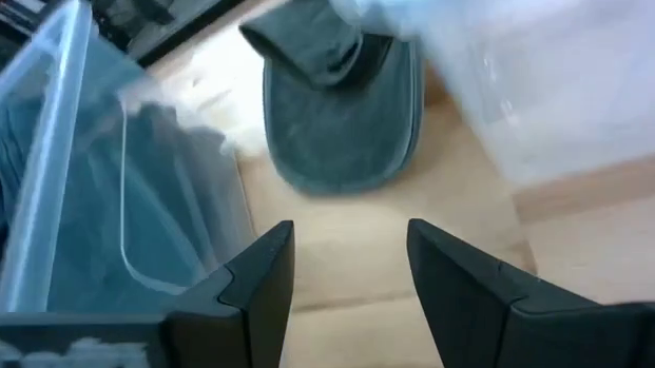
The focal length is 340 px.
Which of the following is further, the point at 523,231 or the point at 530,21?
the point at 530,21

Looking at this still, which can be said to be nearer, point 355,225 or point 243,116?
point 355,225

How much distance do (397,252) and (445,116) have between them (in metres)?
0.089

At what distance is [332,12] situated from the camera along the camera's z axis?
0.295 m

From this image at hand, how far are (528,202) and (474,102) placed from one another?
6.9 cm

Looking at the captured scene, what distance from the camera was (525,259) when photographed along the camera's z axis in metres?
0.164

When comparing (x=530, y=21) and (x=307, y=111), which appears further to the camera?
(x=307, y=111)

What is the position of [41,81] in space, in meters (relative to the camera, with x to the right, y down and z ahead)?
(-0.165, -0.059, 0.194)

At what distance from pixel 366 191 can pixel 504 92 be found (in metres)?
0.101

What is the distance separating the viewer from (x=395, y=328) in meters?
0.185

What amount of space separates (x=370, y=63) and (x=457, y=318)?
0.632 ft

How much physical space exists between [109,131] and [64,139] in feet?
0.280

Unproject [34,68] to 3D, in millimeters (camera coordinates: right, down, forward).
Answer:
(-165, -65, 189)

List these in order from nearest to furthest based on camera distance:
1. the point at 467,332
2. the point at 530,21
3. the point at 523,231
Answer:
the point at 467,332
the point at 523,231
the point at 530,21

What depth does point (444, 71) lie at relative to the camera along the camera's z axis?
22.6 cm

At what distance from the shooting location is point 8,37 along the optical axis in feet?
10.136

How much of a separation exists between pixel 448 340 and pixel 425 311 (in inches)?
0.49

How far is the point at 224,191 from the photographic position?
0.888 feet

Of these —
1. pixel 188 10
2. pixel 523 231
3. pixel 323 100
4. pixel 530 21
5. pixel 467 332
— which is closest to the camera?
pixel 467 332

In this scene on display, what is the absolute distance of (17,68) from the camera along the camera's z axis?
0.624ft

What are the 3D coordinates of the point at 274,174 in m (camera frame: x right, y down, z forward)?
(-0.042, -0.008, 0.274)

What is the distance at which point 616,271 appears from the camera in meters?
0.145

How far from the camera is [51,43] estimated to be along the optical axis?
0.579 feet
